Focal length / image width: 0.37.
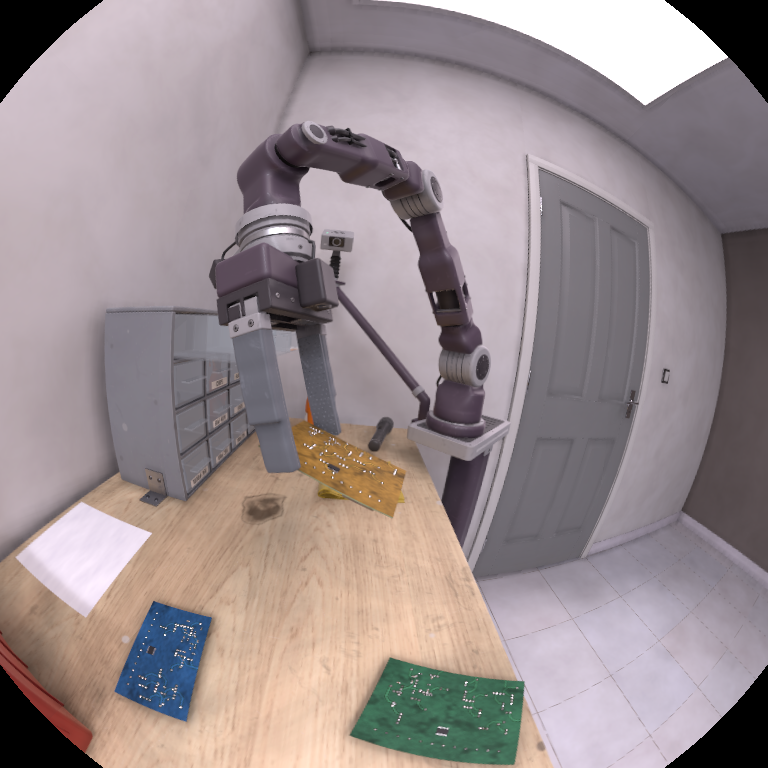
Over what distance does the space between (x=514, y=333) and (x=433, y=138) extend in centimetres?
85.3

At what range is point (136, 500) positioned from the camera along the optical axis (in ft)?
1.02

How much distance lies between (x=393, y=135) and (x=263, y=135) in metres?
0.50

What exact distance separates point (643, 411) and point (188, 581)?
6.189 feet

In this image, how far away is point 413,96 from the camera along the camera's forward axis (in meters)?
0.78

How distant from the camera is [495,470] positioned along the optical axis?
1.15 meters

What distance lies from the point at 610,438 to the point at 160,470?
170.2 cm

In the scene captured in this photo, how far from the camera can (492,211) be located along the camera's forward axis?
90.4cm

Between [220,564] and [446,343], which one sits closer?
[220,564]

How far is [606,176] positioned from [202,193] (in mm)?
1746

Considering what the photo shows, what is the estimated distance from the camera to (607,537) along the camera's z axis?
1281 mm

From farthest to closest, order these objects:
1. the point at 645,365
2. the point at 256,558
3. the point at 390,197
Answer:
the point at 645,365, the point at 390,197, the point at 256,558

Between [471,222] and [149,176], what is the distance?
1.00 m

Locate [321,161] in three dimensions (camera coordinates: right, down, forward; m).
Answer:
(-0.057, -0.203, 0.202)

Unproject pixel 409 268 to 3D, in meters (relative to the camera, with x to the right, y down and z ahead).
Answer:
(0.088, -0.399, 0.932)

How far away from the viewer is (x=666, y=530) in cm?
130.7

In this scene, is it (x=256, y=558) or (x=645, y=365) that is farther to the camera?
(x=645, y=365)

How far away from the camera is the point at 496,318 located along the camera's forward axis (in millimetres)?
982

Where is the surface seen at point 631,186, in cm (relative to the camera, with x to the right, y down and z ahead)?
(137.1, -109.4, 88.2)

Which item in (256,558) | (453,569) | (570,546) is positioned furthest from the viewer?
(570,546)

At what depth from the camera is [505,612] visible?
96.3 centimetres

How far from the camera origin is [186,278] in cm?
56.0
